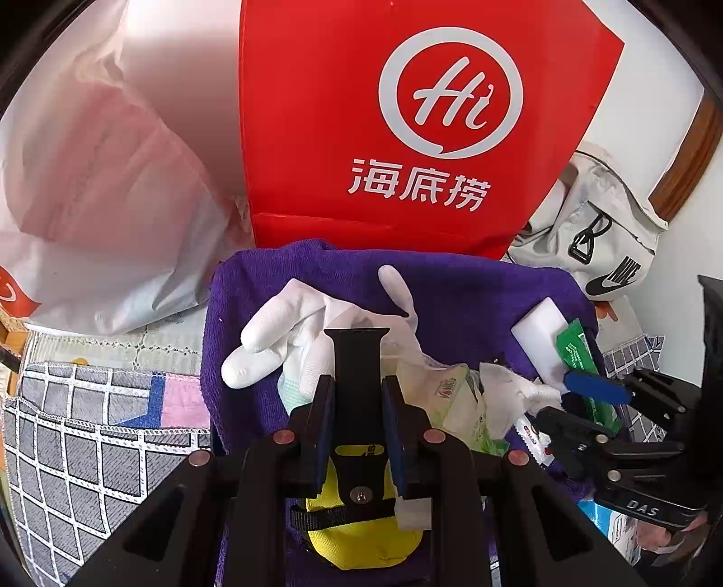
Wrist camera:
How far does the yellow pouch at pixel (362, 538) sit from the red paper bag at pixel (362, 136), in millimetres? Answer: 209
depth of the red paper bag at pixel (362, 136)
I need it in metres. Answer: 0.131
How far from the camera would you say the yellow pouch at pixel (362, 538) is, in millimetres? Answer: 103
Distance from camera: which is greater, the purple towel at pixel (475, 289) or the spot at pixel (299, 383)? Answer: purple towel at pixel (475, 289)
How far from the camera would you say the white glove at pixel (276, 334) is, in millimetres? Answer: 138
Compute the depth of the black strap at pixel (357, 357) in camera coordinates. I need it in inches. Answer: 5.1
